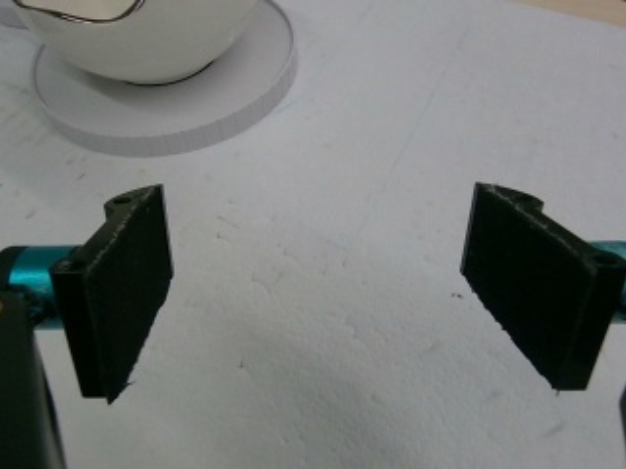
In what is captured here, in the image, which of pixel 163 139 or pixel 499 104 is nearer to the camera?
pixel 163 139

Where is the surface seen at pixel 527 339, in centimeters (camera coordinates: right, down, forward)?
(4.5, 2.2, 9.3)

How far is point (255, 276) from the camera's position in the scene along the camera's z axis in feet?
0.63

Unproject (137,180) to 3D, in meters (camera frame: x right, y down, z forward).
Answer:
(-0.094, -0.029, 0.221)

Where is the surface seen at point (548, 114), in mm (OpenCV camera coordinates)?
(135, -69, 254)

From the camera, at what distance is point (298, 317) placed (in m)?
0.18

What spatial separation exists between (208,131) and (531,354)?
7.53 inches

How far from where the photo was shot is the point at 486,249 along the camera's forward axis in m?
0.11

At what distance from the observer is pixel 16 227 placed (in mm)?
203

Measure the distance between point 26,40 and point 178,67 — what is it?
16.1 centimetres

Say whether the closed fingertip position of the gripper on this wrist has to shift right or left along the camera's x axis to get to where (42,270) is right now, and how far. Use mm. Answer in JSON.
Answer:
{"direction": "left", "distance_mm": 53}

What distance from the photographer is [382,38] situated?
29.6cm

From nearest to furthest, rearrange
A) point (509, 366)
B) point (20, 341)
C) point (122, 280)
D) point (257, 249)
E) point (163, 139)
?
point (20, 341), point (122, 280), point (509, 366), point (257, 249), point (163, 139)

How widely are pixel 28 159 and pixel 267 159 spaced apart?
13.6 centimetres

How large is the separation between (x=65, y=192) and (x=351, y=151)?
6.09 inches

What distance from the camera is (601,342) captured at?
81mm

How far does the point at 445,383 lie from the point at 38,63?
0.969 feet

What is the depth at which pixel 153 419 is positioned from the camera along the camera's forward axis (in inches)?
6.14

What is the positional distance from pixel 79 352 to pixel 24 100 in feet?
0.84

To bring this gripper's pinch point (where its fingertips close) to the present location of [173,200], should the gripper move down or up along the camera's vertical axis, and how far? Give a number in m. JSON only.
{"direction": "up", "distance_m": 0.024}

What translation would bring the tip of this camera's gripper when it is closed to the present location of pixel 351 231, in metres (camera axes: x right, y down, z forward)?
(0.017, -0.008, 0.093)

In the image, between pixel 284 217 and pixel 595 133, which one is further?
pixel 595 133

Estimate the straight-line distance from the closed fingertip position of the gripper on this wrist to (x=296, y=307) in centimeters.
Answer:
7.5

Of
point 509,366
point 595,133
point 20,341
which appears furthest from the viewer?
point 595,133

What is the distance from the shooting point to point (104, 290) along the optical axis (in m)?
0.07

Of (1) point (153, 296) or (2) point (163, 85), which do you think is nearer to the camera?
(1) point (153, 296)

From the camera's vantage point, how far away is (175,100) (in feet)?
0.78
